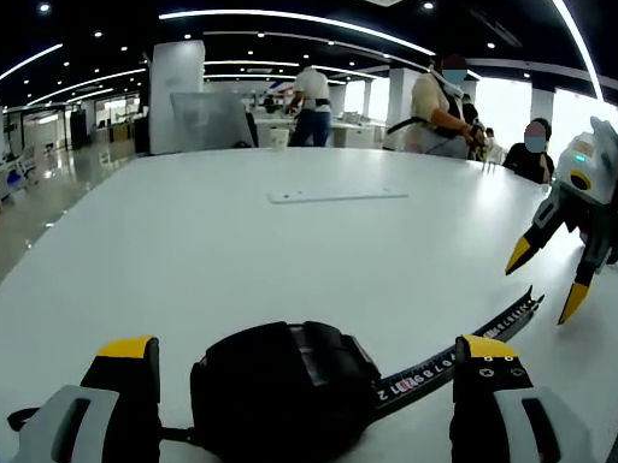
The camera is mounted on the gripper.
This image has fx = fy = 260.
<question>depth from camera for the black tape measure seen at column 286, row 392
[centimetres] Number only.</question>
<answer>7.1</answer>
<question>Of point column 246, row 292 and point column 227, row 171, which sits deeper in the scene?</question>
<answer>point column 227, row 171</answer>
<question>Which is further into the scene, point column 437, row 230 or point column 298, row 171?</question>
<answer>point column 298, row 171</answer>
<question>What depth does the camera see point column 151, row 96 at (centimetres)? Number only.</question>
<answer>355.1</answer>
